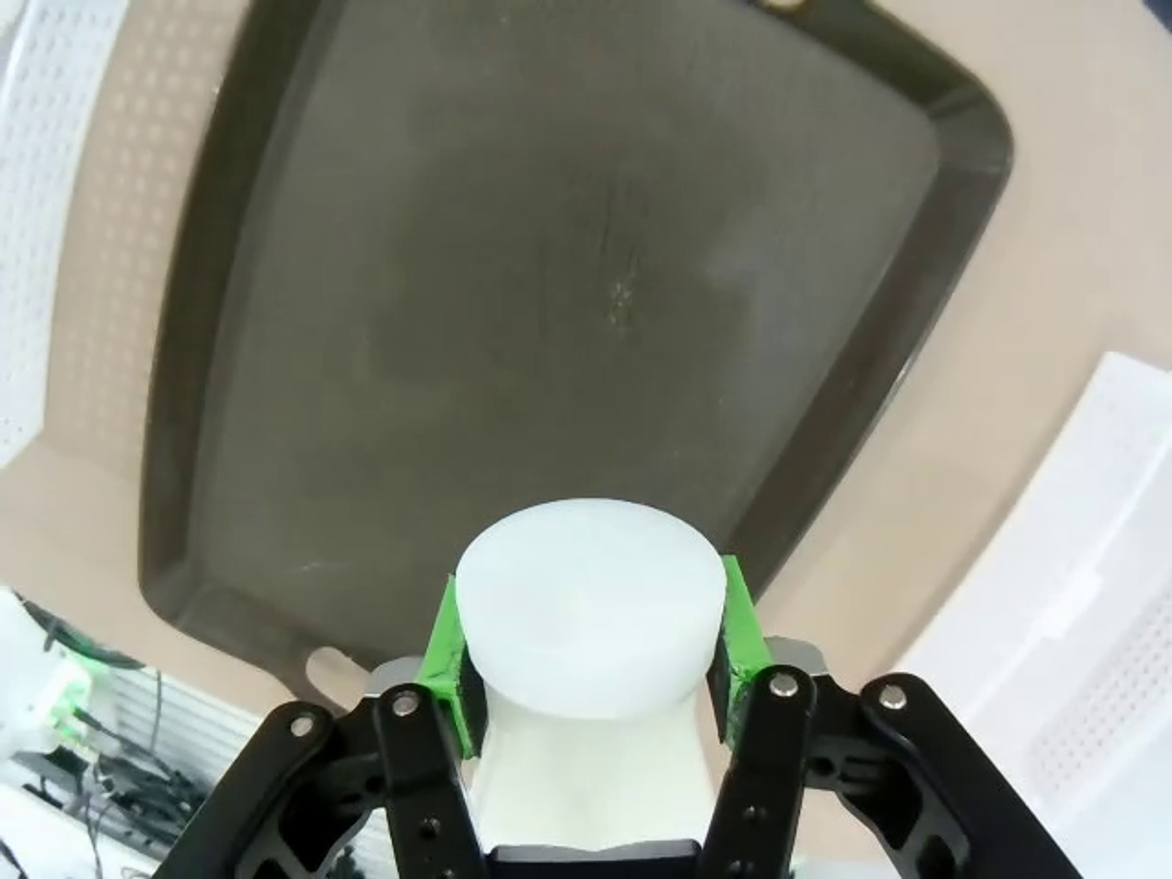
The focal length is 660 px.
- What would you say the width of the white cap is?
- about 4.8 centimeters
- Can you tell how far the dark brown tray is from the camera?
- about 24.8 centimeters
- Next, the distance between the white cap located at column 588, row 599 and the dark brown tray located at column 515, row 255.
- about 16.8 centimeters
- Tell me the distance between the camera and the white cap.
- about 11.8 centimeters
